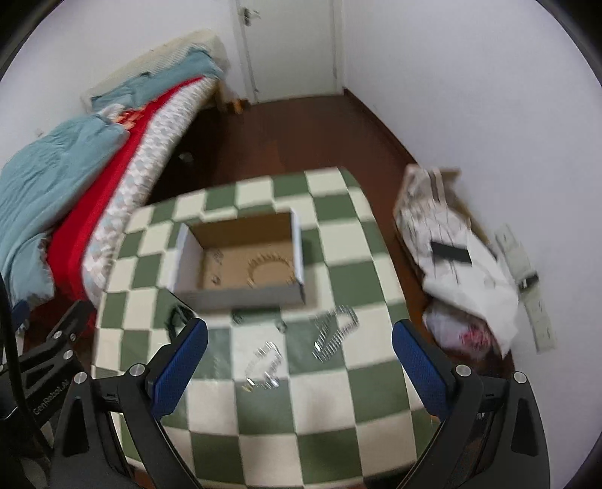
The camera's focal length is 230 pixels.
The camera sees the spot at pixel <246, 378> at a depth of 279 mm.
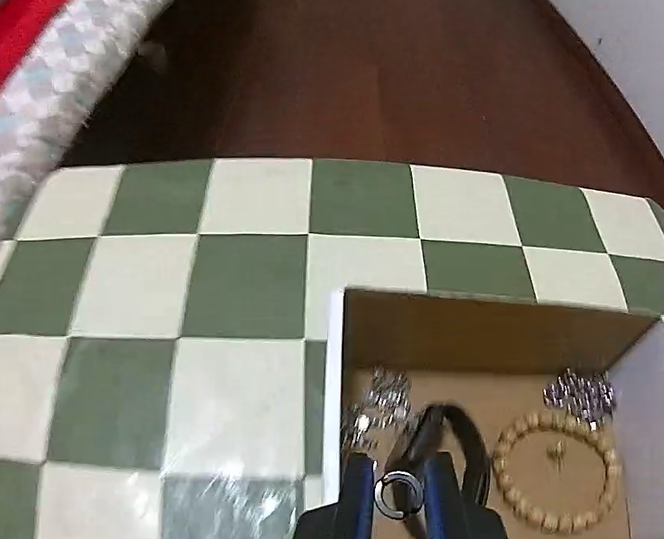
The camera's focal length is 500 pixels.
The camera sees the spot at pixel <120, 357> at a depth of 274 mm.
